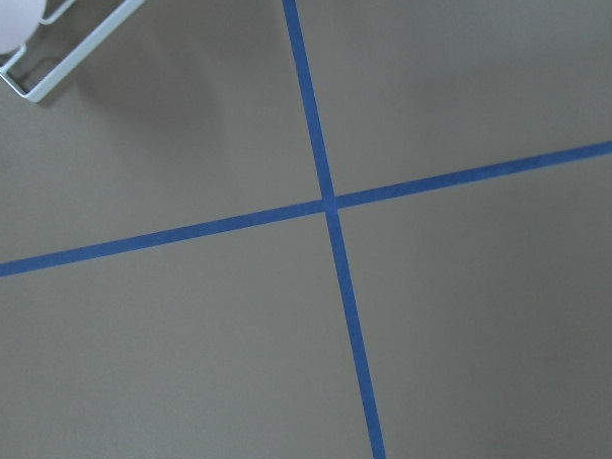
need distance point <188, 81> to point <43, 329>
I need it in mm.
Taking depth into account, point <188, 81> and point <43, 329> are 220 mm apart.
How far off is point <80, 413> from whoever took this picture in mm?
Point <80, 413> lies at roughly 364 mm from the camera.
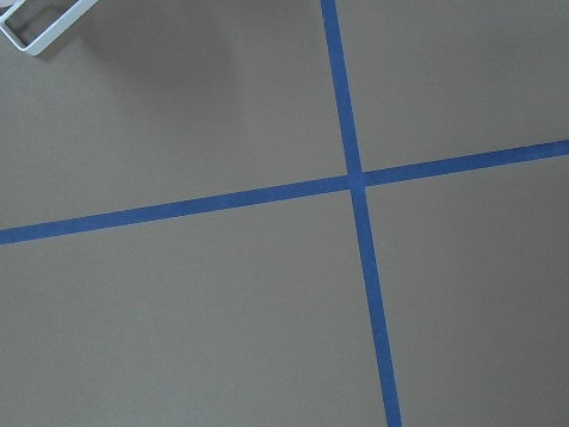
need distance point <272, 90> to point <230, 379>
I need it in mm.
Taking depth into account, point <272, 90> and point <230, 379> are 198 mm apart.
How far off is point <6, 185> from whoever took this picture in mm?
Point <6, 185> lies at roughly 393 mm from the camera.
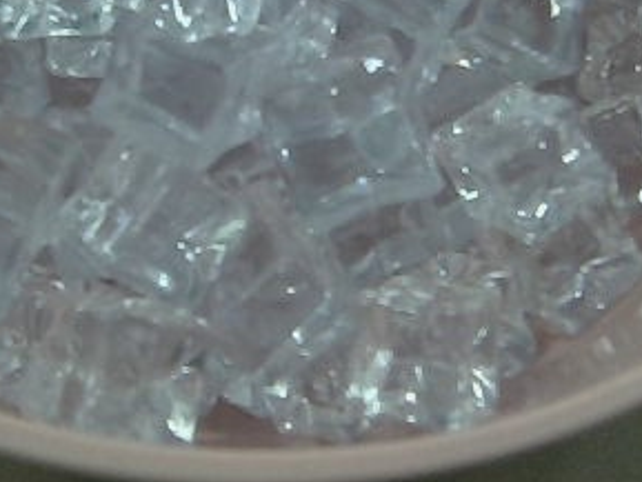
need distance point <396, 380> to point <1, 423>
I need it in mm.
Taking depth into account, point <396, 380> and point <1, 423> are 68 mm apart.
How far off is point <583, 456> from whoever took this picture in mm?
Point <583, 456> lies at roughly 215 mm from the camera.
